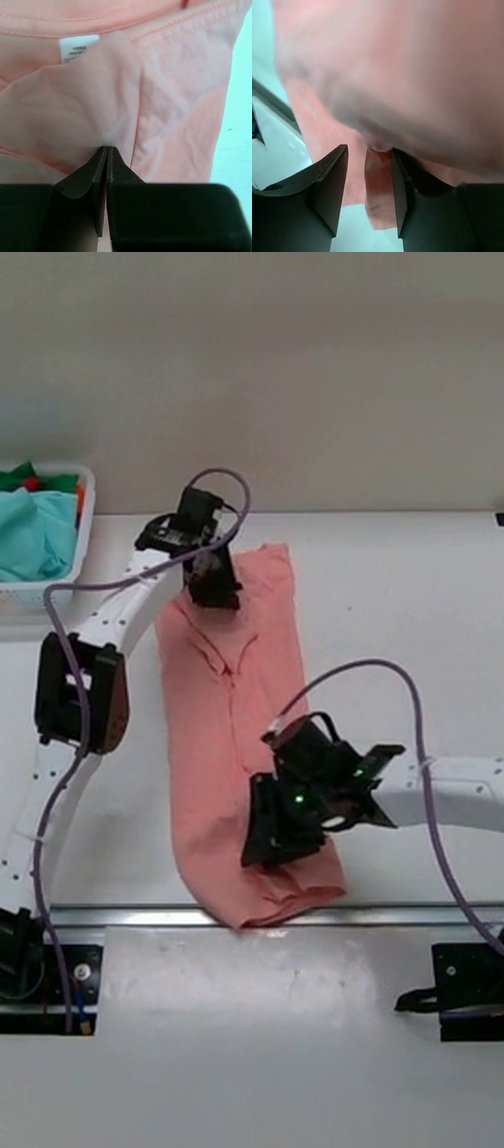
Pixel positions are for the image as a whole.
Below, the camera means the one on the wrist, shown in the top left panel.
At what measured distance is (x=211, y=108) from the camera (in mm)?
181

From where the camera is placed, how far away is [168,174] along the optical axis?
0.19 meters

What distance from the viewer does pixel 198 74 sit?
0.16 m

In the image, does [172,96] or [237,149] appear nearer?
[172,96]

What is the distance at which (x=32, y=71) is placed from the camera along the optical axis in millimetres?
120

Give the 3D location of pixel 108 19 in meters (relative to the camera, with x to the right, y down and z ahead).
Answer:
(-0.010, -0.065, 0.125)

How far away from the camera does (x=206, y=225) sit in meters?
0.03

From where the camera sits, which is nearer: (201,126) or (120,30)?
(120,30)

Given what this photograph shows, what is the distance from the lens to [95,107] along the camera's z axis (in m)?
0.13

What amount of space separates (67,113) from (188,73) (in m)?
0.09

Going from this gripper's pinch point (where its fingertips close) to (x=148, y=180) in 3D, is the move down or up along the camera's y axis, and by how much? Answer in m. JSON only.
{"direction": "down", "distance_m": 0.029}

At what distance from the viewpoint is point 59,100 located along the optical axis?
0.13 metres

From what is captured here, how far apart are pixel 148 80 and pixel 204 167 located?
0.11 meters

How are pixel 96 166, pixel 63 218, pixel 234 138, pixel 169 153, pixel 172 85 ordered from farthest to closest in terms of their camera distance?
1. pixel 234 138
2. pixel 169 153
3. pixel 172 85
4. pixel 96 166
5. pixel 63 218

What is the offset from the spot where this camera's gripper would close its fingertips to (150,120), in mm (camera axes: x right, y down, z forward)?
(32, -23, 6)

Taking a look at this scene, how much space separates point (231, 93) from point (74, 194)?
7.34 inches

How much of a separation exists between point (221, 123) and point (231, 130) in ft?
0.07

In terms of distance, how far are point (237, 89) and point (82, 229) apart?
0.600ft

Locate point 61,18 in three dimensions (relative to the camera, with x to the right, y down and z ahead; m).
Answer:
(-0.037, -0.062, 0.116)

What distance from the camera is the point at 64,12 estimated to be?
0.380 ft

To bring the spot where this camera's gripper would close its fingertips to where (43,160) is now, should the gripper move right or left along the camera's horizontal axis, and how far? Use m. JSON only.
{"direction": "left", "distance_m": 0.044}

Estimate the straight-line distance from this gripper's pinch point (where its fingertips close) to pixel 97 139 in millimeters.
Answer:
13

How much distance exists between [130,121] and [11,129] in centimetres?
7.7

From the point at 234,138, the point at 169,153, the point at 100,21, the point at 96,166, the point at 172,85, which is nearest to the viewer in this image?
the point at 96,166

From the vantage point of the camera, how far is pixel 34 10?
11.0cm

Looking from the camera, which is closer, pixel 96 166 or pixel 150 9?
pixel 96 166

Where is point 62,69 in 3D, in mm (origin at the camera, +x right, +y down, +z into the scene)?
(-38, -34, 122)
